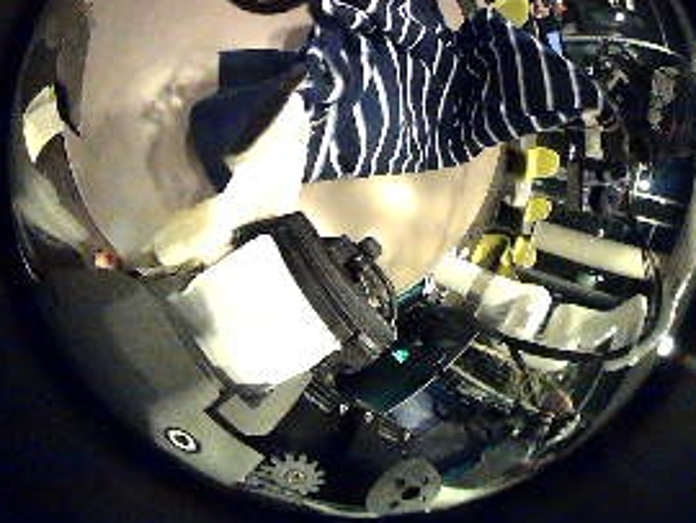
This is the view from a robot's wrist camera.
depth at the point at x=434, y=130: 20.8 centimeters
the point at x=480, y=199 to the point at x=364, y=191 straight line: 38.2 centimeters
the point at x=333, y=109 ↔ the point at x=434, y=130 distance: 17.6 centimeters
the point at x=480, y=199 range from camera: 43.0 centimeters
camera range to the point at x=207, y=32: 6.1 centimeters
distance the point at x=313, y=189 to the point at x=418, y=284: 44.6 centimeters
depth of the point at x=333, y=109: 11.3 centimeters
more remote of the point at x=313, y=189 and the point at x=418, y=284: the point at x=418, y=284
